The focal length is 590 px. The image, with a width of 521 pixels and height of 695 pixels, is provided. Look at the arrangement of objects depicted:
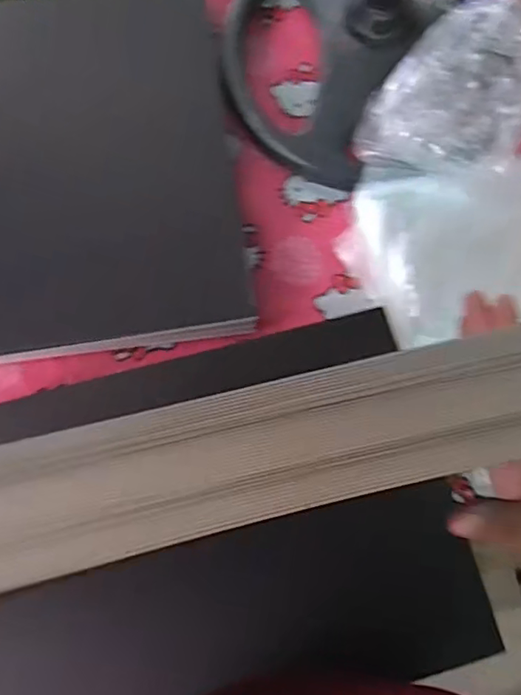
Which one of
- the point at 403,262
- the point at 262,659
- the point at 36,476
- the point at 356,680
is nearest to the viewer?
the point at 36,476

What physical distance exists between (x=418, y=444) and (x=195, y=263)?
0.679 metres

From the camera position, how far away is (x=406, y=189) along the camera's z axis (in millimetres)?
743

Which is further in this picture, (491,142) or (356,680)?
(491,142)

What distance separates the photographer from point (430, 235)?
75.0cm

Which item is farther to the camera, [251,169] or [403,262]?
[251,169]

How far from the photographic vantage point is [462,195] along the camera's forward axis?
2.438 ft

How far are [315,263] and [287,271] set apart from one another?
0.037m

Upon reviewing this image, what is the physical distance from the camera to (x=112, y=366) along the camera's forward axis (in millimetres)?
709

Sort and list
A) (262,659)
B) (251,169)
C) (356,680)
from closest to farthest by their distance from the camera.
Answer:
1. (356,680)
2. (262,659)
3. (251,169)

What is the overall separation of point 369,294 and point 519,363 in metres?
0.461

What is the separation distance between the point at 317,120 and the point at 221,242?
0.224m

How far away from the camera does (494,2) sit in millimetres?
683

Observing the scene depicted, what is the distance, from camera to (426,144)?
2.264 feet

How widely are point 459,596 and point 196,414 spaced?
48.8 centimetres

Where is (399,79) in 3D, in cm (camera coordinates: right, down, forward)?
(16.0, -30.8, 68.4)

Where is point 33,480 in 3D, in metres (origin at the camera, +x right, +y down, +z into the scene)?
(-0.091, 0.053, 0.233)

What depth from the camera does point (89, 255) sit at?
828 mm

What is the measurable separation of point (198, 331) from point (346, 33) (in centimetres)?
42.0

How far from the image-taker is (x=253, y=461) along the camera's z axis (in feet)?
0.775

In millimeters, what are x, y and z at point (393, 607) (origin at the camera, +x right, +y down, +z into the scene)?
(146, 286, 631)

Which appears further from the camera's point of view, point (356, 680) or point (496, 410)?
point (356, 680)

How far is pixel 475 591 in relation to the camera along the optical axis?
0.588 metres
